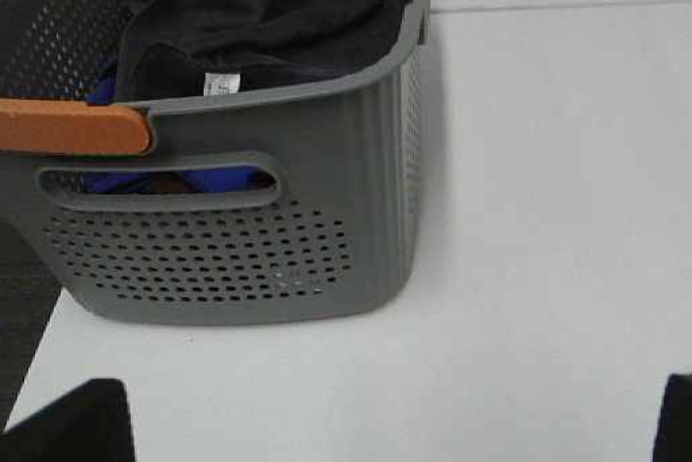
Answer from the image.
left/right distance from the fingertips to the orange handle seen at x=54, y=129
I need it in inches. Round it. The arm's lateral step to align the jaws with the orange handle seen at x=54, y=129 is 6 inches to the left.
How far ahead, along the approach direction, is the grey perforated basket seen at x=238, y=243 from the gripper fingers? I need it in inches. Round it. The remaining forward travel before the fingers are even with the grey perforated basket seen at x=238, y=243 is 10 inches.
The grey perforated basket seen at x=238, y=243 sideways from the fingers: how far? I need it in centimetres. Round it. With respect to the gripper tips, the lateral displacement of the grey perforated basket seen at x=238, y=243 is 8 centimetres to the left.
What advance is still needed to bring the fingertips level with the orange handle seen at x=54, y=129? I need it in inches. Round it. Along the gripper's pointing direction, the orange handle seen at x=54, y=129 lies ahead of the fingertips by 8 inches.
